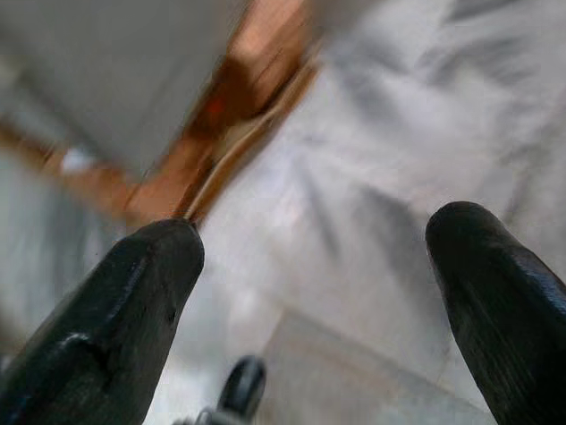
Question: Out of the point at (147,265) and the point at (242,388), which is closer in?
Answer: the point at (147,265)

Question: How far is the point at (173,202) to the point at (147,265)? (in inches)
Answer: 26.2 in

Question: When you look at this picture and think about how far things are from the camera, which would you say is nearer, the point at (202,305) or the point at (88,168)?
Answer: the point at (88,168)

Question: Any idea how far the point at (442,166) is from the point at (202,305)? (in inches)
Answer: 24.3 in

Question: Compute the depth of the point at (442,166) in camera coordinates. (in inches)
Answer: 33.2 in

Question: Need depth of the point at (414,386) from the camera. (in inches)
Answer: 26.2 in

